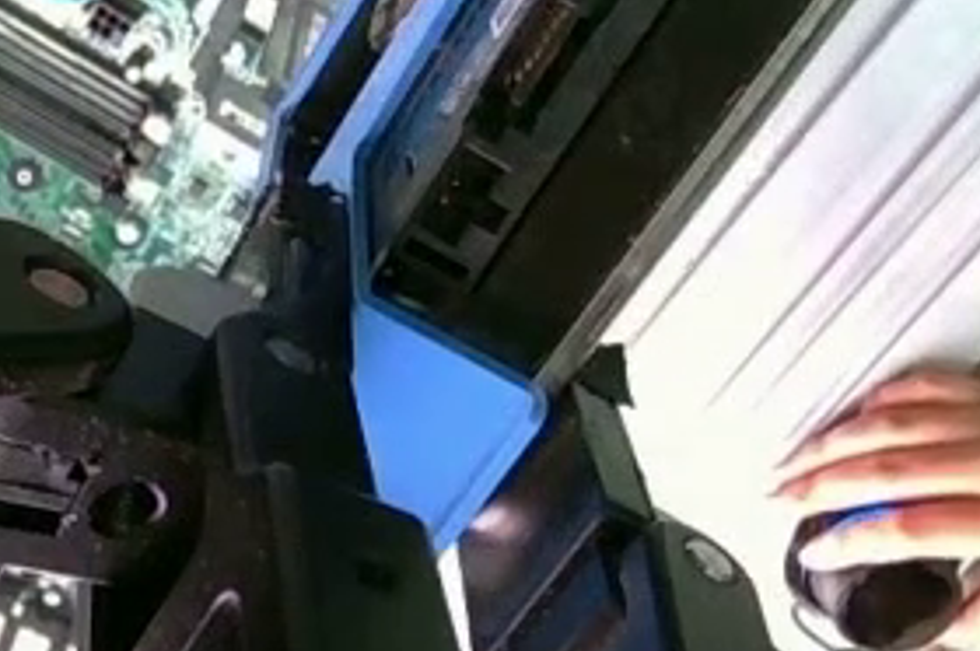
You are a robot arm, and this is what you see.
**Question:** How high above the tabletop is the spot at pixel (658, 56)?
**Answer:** roughly 32.1 cm

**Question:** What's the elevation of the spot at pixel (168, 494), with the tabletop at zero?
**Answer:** roughly 36.1 cm

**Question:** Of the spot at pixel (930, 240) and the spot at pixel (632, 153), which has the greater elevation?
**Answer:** the spot at pixel (632, 153)

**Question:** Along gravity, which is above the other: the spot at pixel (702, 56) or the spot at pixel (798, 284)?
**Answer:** the spot at pixel (702, 56)

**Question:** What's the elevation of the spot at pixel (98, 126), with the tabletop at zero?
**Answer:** roughly 1.6 cm

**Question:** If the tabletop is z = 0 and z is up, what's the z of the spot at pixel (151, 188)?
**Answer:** roughly 1.7 cm

